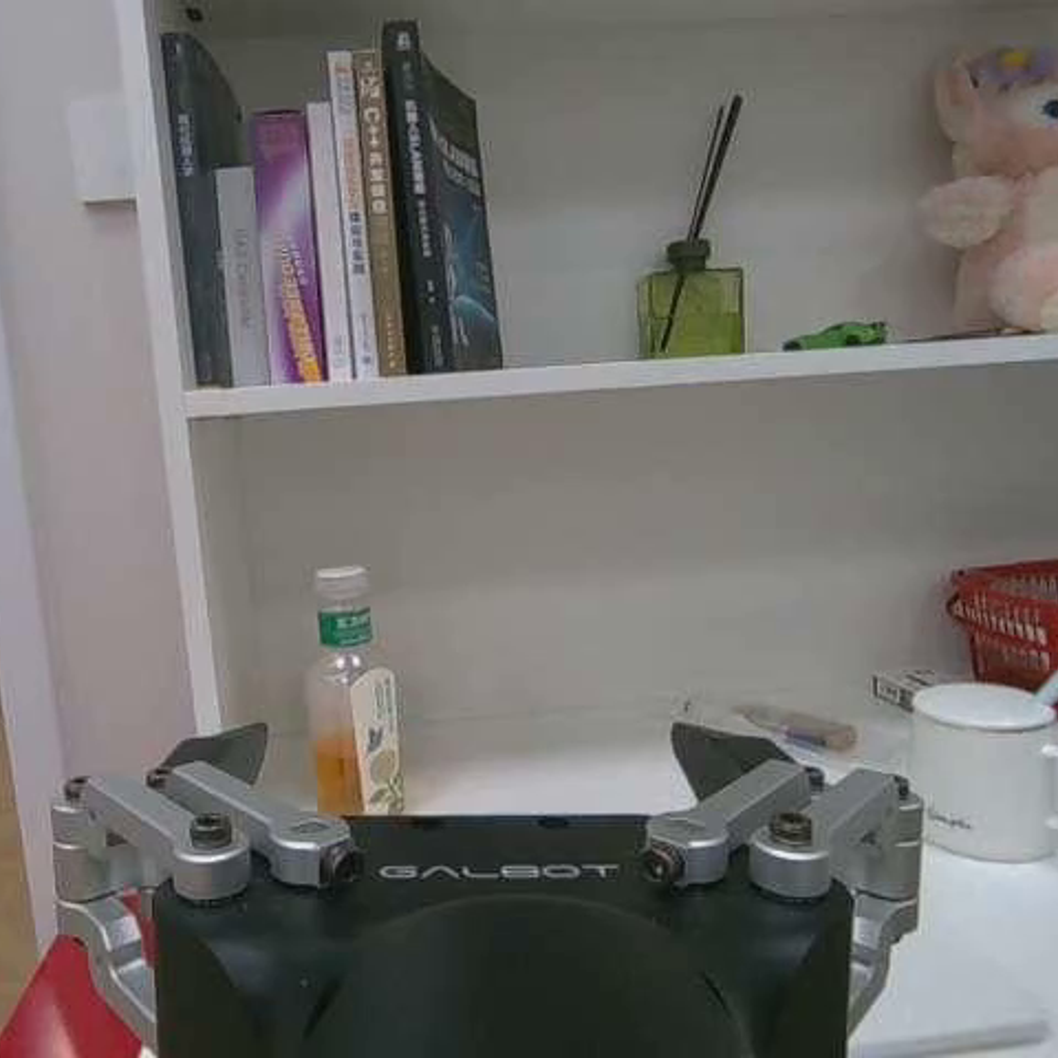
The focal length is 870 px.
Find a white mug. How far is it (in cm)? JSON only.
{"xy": [984, 759], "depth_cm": 56.2}
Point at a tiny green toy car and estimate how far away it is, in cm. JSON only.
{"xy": [847, 331], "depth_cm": 69.8}
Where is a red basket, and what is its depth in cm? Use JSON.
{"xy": [1032, 616], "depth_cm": 78.0}
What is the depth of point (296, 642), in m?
0.878
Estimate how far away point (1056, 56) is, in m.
0.782
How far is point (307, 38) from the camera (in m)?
0.785
